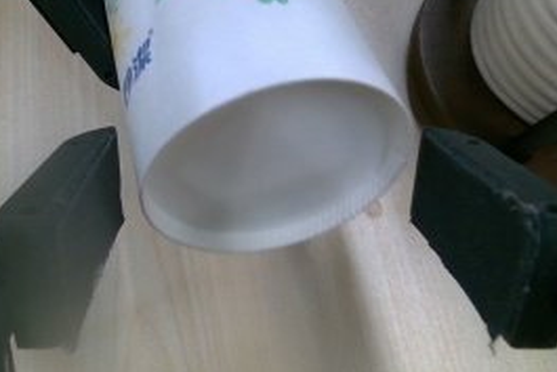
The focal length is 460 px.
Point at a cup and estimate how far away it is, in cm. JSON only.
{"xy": [270, 122], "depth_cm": 8.3}
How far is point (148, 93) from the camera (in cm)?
8.2
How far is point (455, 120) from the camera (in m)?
0.145
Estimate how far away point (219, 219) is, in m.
0.100
